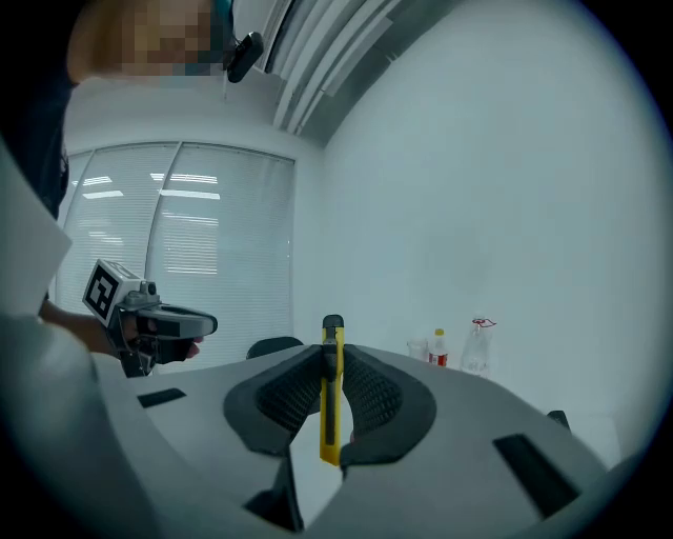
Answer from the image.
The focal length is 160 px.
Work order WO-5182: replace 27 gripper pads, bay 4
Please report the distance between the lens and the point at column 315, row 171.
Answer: around 144.5 cm
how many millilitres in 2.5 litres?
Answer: 2500 mL
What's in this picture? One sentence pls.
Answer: A fisheye view from a gripper in a white room with window blinds, with a yellow and black utility knife between its jaws, a person's arm and another handheld device at left, and some bottles in the background.
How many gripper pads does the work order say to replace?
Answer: It says to replace 27 gripper pads.
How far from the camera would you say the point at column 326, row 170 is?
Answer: around 140.3 cm
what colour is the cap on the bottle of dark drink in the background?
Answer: Yellow
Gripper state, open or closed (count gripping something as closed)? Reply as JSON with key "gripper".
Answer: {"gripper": "closed"}
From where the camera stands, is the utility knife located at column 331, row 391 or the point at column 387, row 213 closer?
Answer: the utility knife located at column 331, row 391
